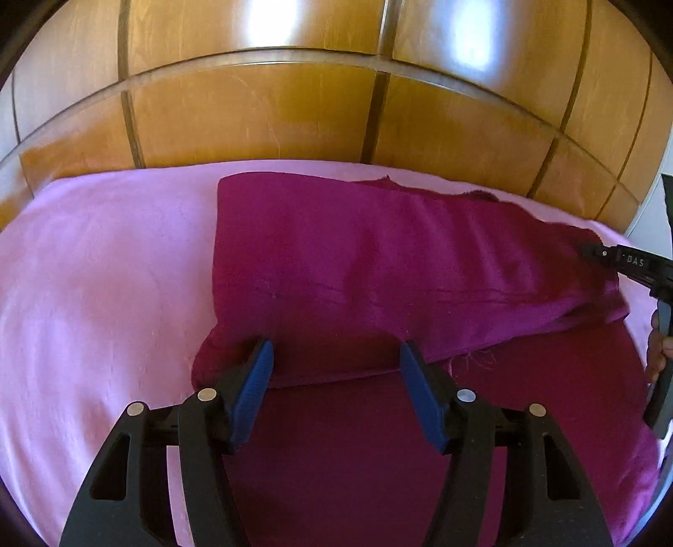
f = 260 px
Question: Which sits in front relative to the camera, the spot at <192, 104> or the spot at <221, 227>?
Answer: The spot at <221, 227>

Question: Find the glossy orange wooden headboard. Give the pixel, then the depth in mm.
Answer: <261, 118>, 303 mm

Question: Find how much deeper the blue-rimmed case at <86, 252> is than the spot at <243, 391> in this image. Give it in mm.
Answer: Can't see any blue-rimmed case

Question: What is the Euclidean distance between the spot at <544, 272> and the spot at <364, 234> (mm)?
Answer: Approx. 155 mm

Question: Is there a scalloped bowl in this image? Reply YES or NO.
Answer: NO

